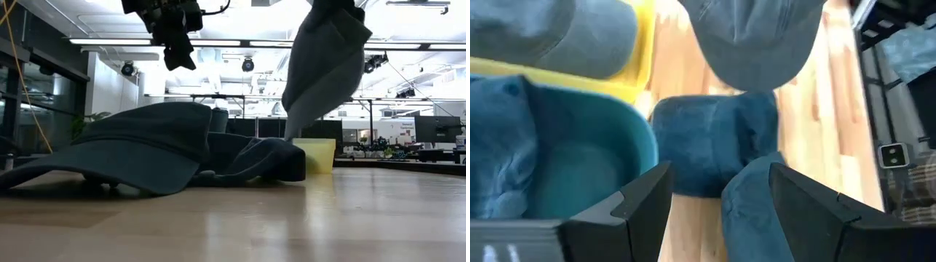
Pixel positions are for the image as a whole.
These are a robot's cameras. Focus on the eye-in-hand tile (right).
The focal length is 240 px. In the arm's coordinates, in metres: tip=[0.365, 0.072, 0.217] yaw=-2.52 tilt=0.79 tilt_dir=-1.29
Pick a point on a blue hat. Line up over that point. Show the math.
Blue hat: pixel (499, 146)
Going straight down, the gripper lands at: (660, 208)
Gap right in the image ≈ -0.125 m
Gap up in the image ≈ 0.025 m
Image right, in the arm's axes = (cos(yaw), sin(yaw)) = (cos(-2.52), sin(-2.52)) = (-0.813, -0.582)
Image up, in the arm's axes = (-sin(yaw), cos(yaw)) = (0.582, -0.813)
Move = gap right × image right + gap up × image up = -0.125 × (-0.813, -0.582) + 0.025 × (0.582, -0.813) = (0.116, 0.052) m
Goal = tip + move = (0.365, 0.072) + (0.116, 0.052) = (0.481, 0.124) m
Distance to move = √(0.116² + 0.052²) = 0.127 m
Lined up before the move (within 0.02 m)? 0.127 ≥ 0.02, so no
